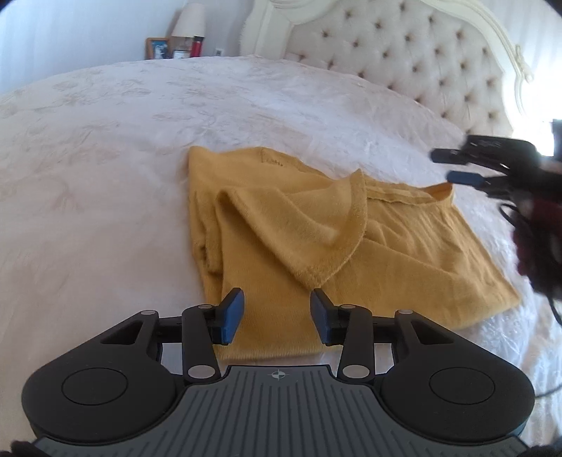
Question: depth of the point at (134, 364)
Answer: 0.058 m

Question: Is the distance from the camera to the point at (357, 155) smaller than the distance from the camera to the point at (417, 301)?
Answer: No

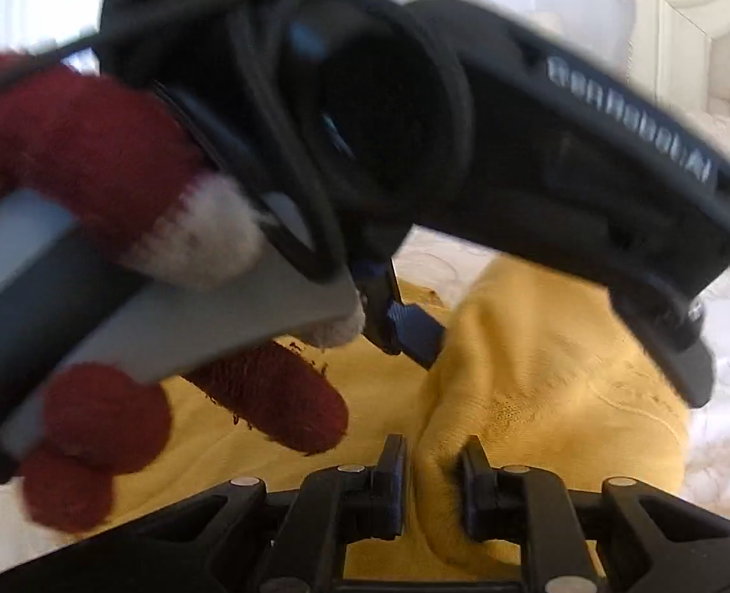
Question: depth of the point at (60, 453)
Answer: 0.066 m

